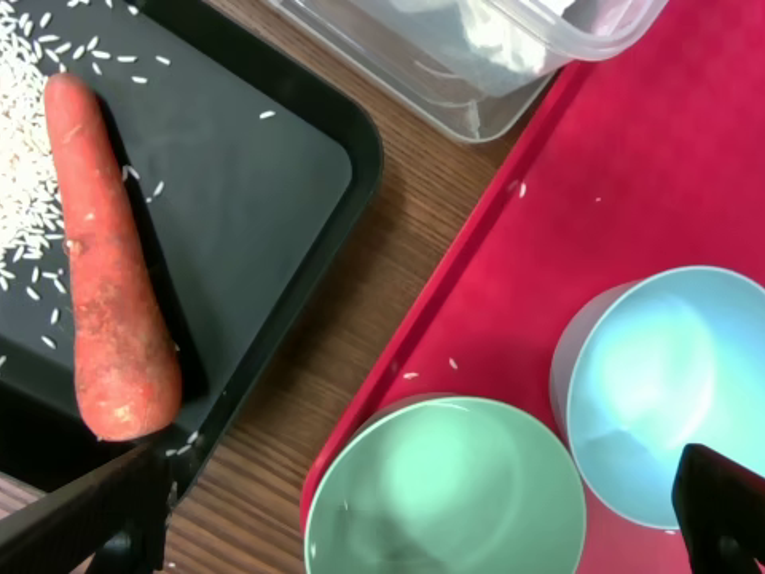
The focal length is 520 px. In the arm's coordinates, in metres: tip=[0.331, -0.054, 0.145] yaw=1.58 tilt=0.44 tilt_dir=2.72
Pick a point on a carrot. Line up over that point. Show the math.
Carrot: pixel (128, 375)
Going straight down, the gripper lands at: (362, 337)
Gap right in the image ~ -0.093 m
Gap up in the image ~ -0.007 m
Image right, in the arm's axes = (cos(yaw), sin(yaw)) = (cos(1.58), sin(1.58)) = (-0.009, 1.000)
Image up, in the arm's axes = (-sin(yaw), cos(yaw)) = (-1.000, -0.009)
Move = gap right * image right + gap up * image up = -0.093 * (-0.009, 1.000) + (-0.007) * (-1.000, -0.009) = (0.008, -0.093) m
Target = tip + move = (0.331, -0.054) + (0.008, -0.093) = (0.339, -0.147) m
Length of the move = sqrt(0.008**2 + (-0.093)**2) = 0.093 m
Lined up already (within 0.02 m)? 0.093 >= 0.02, so no
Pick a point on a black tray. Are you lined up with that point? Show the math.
Black tray: pixel (273, 177)
Going straight down, the gripper lands at: (362, 337)
Gap right in the image ~ -0.041 m
Gap up in the image ~ 0.074 m
Image right, in the arm's axes = (cos(yaw), sin(yaw)) = (cos(1.58), sin(1.58)) = (-0.009, 1.000)
Image up, in the arm's axes = (-sin(yaw), cos(yaw)) = (-1.000, -0.009)
Move = gap right * image right + gap up * image up = -0.041 * (-0.009, 1.000) + 0.074 * (-1.000, -0.009) = (-0.074, -0.042) m
Target = tip + move = (0.331, -0.054) + (-0.074, -0.042) = (0.257, -0.096) m
Length of the move = sqrt((-0.074)**2 + (-0.042)**2) = 0.085 m
Lined up (within 0.02 m)? 0.085 >= 0.02, so no
